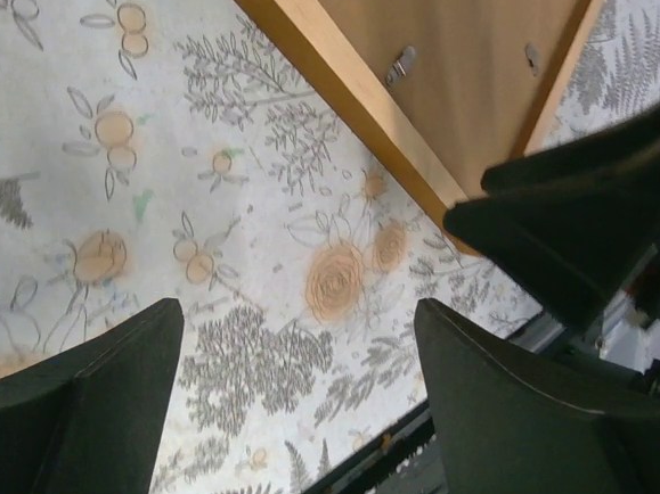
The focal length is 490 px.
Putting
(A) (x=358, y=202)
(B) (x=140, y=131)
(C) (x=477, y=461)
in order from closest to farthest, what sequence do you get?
1. (C) (x=477, y=461)
2. (B) (x=140, y=131)
3. (A) (x=358, y=202)

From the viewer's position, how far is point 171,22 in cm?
16.6

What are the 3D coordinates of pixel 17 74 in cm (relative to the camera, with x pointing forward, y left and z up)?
(13.8, 9.2, 5.1)

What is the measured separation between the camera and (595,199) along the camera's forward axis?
0.189 meters

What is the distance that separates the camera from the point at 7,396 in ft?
0.230

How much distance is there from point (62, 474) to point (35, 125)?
11.1cm

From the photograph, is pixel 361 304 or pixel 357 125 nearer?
pixel 357 125

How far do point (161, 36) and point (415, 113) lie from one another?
131mm

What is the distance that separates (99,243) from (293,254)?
0.284 ft

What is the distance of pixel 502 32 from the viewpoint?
28.7 centimetres

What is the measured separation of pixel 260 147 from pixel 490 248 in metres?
0.114

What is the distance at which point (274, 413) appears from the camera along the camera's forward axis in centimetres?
23.4

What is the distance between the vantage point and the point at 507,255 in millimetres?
224

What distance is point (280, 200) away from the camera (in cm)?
21.3

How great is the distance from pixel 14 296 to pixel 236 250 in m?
0.082

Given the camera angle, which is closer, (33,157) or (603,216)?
(33,157)

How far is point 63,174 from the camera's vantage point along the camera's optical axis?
0.497 feet

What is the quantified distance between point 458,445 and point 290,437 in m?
0.151

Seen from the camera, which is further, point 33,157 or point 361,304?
point 361,304

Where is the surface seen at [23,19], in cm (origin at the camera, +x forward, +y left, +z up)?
(13.6, 8.9, 6.6)

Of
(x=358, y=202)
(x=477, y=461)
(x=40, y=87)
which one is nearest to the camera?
(x=477, y=461)

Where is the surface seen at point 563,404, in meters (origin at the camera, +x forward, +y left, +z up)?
(0.069, -0.032, -0.022)

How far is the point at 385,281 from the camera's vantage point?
0.274 m
